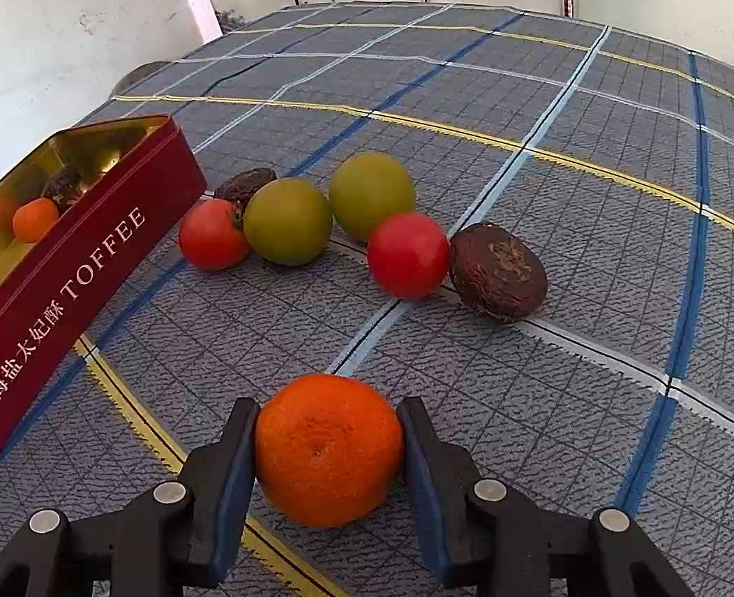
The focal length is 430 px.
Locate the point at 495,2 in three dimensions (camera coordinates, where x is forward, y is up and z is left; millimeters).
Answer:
(767, 659, -306)

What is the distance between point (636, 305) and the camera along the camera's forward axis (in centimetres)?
14.0

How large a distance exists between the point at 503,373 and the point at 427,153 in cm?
13.8

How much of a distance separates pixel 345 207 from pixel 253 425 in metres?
0.094

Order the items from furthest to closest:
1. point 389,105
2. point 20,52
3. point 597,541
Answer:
point 20,52, point 389,105, point 597,541

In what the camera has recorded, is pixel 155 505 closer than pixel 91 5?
Yes

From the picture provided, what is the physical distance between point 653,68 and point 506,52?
141 millimetres

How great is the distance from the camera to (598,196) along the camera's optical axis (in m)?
0.181

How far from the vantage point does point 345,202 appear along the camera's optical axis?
16.5 cm

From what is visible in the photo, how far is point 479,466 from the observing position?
116 millimetres

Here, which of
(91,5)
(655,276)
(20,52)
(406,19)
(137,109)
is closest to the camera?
(655,276)

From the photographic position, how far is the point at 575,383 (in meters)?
0.127

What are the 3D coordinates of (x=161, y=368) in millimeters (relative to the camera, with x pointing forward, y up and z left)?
(158, -28, 82)

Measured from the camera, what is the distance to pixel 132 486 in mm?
124

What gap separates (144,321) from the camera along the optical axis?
17.6 centimetres

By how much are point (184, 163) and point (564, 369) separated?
21.5 cm

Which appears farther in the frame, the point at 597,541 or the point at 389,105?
the point at 389,105

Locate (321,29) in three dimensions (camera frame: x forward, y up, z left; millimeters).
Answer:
(453, 331, 48)

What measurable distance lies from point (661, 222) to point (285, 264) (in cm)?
17.4

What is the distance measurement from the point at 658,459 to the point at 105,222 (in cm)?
24.7

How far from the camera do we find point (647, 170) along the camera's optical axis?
0.189 meters

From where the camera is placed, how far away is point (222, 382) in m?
0.149

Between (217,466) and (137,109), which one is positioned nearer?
(217,466)
